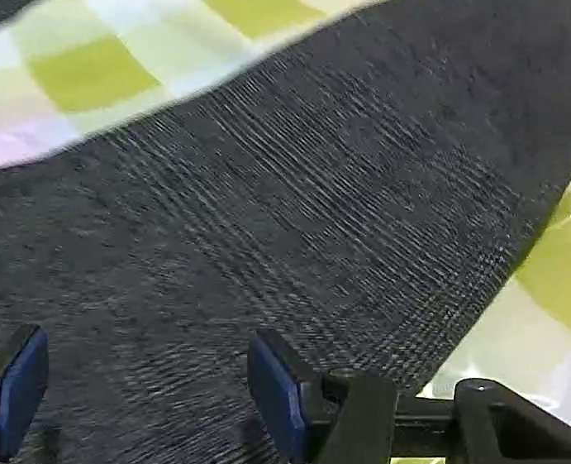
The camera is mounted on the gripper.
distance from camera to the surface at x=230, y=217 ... 227 mm.
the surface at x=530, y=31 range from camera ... 352 mm.
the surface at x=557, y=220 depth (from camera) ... 253 mm.
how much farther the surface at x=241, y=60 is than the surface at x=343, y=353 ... 112 mm.
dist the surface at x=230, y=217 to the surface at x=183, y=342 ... 57 mm.
